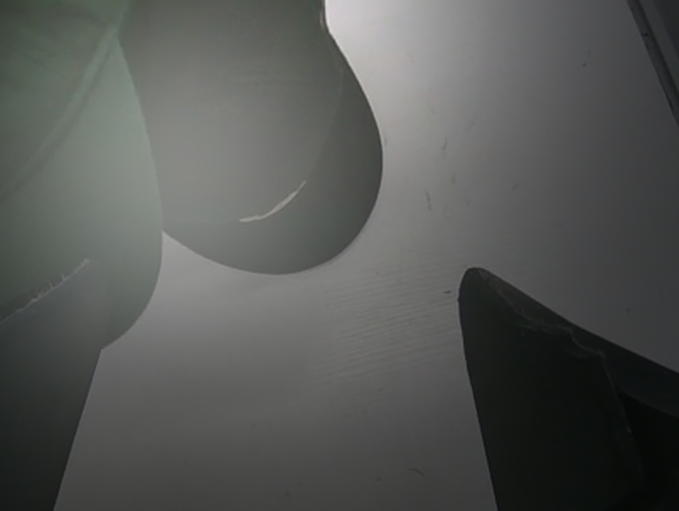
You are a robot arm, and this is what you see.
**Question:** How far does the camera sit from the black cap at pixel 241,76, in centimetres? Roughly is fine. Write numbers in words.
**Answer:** thirty centimetres

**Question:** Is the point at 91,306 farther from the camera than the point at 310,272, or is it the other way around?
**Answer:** the point at 310,272

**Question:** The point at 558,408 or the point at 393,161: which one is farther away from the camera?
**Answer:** the point at 393,161

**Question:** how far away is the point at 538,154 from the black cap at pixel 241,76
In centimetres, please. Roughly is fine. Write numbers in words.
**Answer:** twenty-seven centimetres

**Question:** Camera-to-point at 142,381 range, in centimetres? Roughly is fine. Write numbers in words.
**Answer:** forty-eight centimetres

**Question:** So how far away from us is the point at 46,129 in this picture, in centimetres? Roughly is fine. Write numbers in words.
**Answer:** twenty-three centimetres

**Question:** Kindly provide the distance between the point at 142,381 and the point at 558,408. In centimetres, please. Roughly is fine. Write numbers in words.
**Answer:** forty-three centimetres

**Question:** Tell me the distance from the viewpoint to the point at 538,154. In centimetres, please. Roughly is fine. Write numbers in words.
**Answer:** forty-nine centimetres

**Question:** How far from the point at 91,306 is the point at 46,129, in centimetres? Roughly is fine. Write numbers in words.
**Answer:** twelve centimetres

